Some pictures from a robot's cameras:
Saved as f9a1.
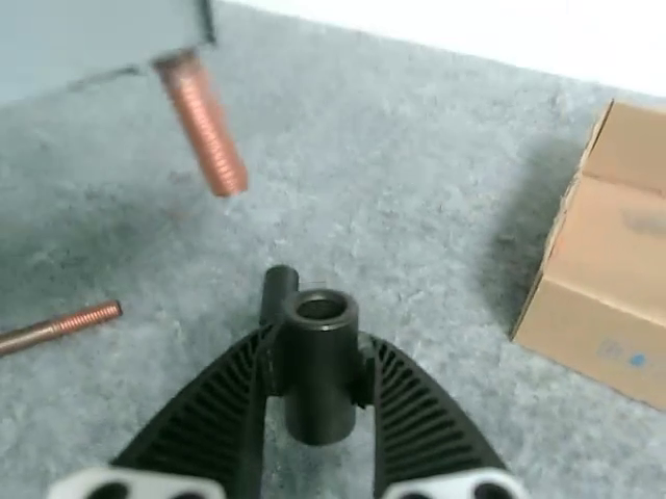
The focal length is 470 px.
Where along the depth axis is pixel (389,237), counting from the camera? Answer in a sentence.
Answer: Pixel (389,237) sits 27.2 cm from the camera.
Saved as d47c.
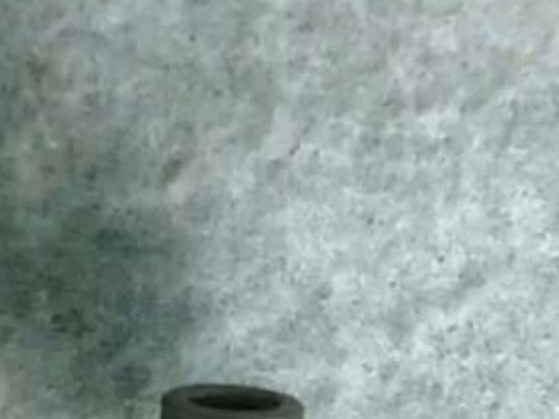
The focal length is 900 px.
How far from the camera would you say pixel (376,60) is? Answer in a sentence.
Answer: Pixel (376,60) has a depth from the camera of 16.9 cm.
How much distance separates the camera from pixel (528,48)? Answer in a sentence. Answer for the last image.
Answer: The range from the camera to pixel (528,48) is 17.1 cm.
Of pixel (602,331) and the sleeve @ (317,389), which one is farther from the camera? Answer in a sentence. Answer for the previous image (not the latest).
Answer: Ranking the sleeve @ (317,389) and pixel (602,331) by depth, the farther comes out as pixel (602,331).
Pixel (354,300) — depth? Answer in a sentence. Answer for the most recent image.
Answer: The depth of pixel (354,300) is 16.4 cm.
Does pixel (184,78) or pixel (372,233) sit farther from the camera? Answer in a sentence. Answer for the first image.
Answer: In terms of distance to the camera, between pixel (184,78) and pixel (372,233) the larger belongs to pixel (372,233).
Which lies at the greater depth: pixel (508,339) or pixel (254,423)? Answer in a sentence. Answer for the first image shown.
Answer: Between pixel (508,339) and pixel (254,423), the one lying at greater depth is pixel (508,339).
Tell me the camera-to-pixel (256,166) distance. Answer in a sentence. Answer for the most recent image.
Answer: The range from the camera to pixel (256,166) is 16.6 cm.
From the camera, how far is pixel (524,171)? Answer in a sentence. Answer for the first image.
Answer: From the lens, pixel (524,171) is about 31.3 cm away.
